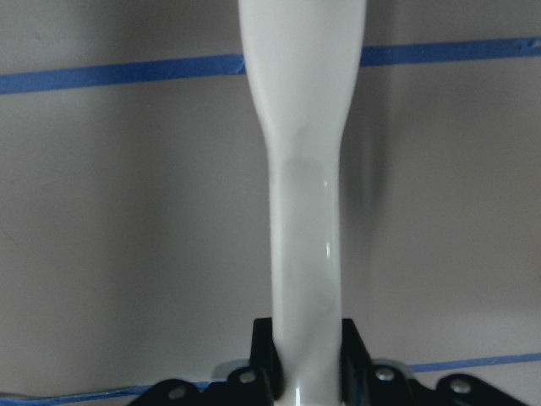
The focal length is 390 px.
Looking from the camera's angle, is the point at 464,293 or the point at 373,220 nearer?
the point at 373,220

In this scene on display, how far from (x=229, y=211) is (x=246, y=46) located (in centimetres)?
13.2

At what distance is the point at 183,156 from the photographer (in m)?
0.23

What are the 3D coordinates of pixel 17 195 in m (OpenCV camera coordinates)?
(-0.151, -0.005, 0.232)

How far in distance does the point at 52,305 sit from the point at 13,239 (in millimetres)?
54

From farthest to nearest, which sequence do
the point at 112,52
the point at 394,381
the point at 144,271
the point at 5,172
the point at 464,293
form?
the point at 464,293 > the point at 144,271 > the point at 5,172 > the point at 112,52 > the point at 394,381

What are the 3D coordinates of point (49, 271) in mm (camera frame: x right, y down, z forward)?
(-146, 44, 257)

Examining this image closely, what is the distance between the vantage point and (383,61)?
211 millimetres

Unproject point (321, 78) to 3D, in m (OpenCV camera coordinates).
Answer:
(0.015, -0.040, 0.124)

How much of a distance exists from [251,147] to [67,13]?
0.371 ft

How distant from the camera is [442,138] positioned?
0.764ft

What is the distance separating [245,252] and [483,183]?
159mm

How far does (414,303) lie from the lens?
11.37 inches

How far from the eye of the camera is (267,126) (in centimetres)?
12.9

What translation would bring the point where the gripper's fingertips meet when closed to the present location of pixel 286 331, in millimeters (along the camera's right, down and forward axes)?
(-8, -16, -32)

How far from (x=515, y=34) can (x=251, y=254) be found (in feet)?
0.65

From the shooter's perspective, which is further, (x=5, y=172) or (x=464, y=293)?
(x=464, y=293)

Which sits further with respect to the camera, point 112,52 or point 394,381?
point 112,52

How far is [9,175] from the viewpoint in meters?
0.23

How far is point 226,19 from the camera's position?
197mm

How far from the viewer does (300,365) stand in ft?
0.42

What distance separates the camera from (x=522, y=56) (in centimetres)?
21.5

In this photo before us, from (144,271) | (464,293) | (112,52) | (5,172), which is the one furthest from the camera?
(464,293)

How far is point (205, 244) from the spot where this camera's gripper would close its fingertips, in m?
0.12

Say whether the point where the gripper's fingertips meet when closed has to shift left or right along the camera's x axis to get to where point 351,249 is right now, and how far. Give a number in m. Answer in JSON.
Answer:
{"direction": "right", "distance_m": 0.040}

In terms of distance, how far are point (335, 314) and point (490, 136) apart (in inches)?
6.68

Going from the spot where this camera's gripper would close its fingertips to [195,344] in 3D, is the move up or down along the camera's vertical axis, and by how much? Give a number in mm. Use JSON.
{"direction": "down", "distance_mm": 47}
